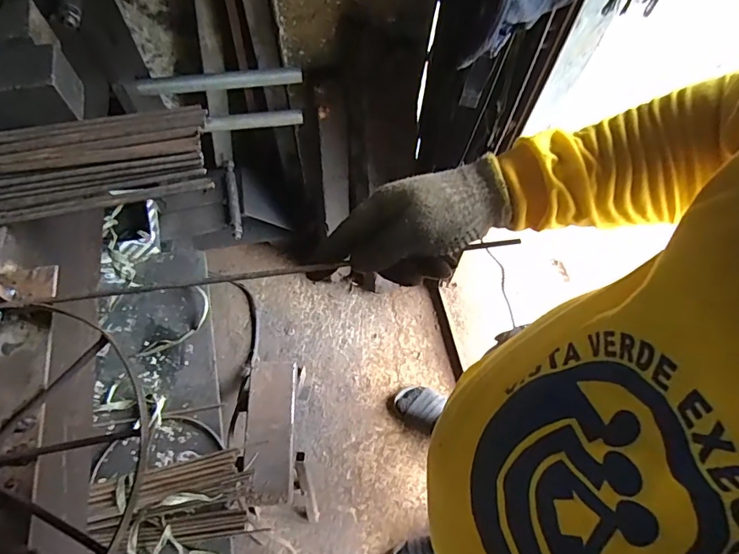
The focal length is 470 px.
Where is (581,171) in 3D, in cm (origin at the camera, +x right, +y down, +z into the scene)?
(16.1, -8.0, 35.7)

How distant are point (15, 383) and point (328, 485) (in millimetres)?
989

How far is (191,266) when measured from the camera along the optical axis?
993 millimetres

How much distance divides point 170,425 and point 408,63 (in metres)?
0.881

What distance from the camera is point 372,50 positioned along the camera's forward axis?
98.8 cm

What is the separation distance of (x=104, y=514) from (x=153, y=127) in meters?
0.685

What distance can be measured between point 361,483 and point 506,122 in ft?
3.076

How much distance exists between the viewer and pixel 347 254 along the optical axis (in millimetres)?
384

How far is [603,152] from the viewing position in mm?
355

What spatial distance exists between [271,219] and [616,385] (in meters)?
1.142

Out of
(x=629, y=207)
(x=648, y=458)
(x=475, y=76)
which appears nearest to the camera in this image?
(x=648, y=458)

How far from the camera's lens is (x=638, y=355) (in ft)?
0.744

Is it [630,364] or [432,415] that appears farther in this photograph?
[432,415]

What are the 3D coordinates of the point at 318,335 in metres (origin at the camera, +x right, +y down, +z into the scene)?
(-0.146, 0.170, 1.362)

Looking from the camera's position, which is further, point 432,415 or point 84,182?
point 432,415

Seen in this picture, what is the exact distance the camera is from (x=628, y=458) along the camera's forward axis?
0.718 ft

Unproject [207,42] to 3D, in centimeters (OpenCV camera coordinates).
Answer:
(-34.4, -49.7, 100.1)

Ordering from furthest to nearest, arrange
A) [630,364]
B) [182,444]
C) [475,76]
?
[182,444] > [475,76] > [630,364]

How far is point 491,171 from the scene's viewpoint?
361 mm

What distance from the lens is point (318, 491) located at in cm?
119.8

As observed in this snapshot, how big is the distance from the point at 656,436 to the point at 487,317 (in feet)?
3.915

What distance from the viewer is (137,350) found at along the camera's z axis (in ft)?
3.004

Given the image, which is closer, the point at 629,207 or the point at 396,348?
the point at 629,207
